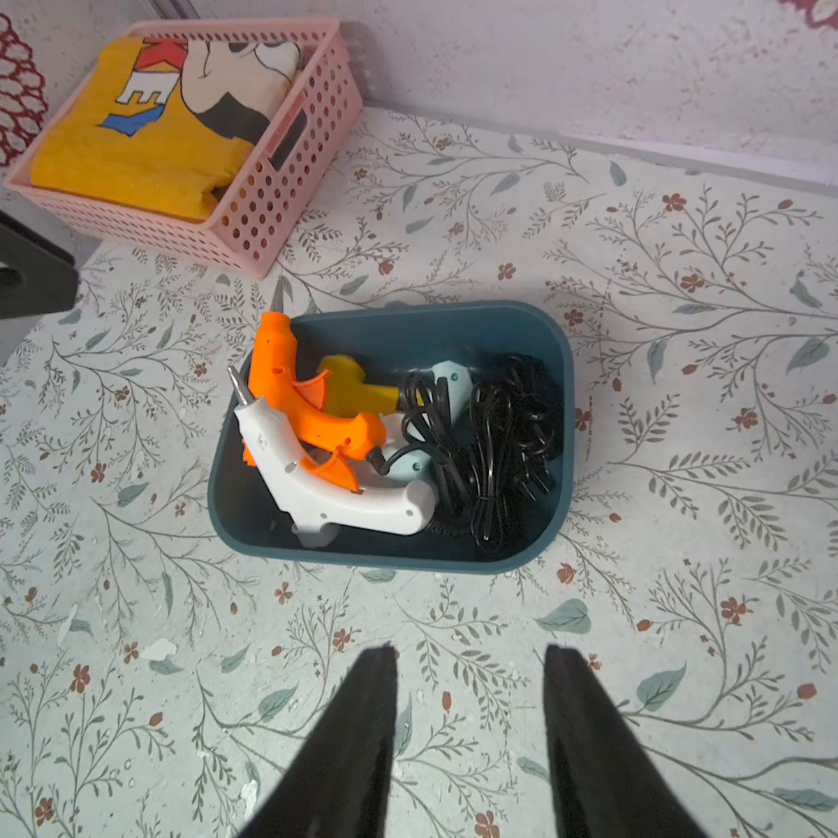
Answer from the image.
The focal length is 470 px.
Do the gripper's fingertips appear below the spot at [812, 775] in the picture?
No.
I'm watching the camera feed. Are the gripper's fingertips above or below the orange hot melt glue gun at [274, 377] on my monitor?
Below.
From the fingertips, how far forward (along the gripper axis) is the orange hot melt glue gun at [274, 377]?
About 8.9 inches.
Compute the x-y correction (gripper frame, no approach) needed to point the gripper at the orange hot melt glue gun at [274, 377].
5.2 inches to the left / 1.3 inches down.
